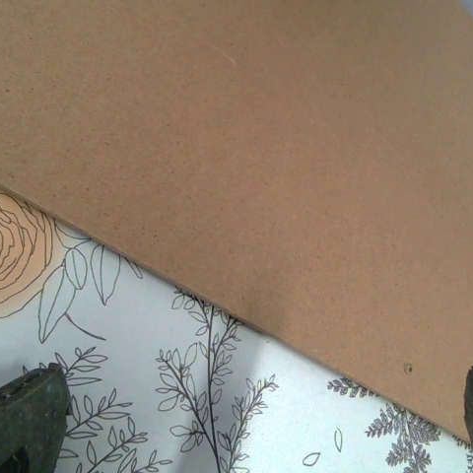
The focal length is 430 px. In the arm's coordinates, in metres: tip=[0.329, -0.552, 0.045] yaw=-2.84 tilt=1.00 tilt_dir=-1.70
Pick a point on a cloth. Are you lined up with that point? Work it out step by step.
Cloth: at (133, 325)
Spot straight below the gripper: (206, 398)
Offset right in the picture ≈ -0.023 m
Offset up in the picture ≈ 0.018 m
Picture right, in the arm's axes = (cos(yaw), sin(yaw)) = (cos(-2.84), sin(-2.84)) = (-0.955, -0.297)
Picture up, in the arm's axes = (-sin(yaw), cos(yaw)) = (0.297, -0.955)
Move = offset right · picture right + offset up · picture up = -0.023 · (-0.955, -0.297) + 0.018 · (0.297, -0.955) = (0.027, -0.010) m
Goal = tip + move = (0.329, -0.552) + (0.027, -0.010) = (0.356, -0.562) m
Length of the move = √(0.027² + (-0.010)²) = 0.029 m
Lined up (within 0.02 m)? 0.029 ≥ 0.02, so no
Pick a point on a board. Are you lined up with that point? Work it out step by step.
Board: at (231, 149)
Spot straight below the gripper: (206, 398)
Offset right in the picture ≈ 0.002 m
Offset up in the picture ≈ 0.081 m
Picture right, in the arm's axes = (cos(yaw), sin(yaw)) = (cos(-2.84), sin(-2.84)) = (-0.955, -0.297)
Picture up, in the arm's axes = (-sin(yaw), cos(yaw)) = (0.297, -0.955)
Move = offset right · picture right + offset up · picture up = 0.002 · (-0.955, -0.297) + 0.081 · (0.297, -0.955) = (0.022, -0.078) m
Goal = tip + move = (0.329, -0.552) + (0.022, -0.078) = (0.351, -0.630) m
Length of the move = √(0.022² + (-0.078)²) = 0.081 m
Lined up (within 0.02 m)? 0.081 ≥ 0.02, so no
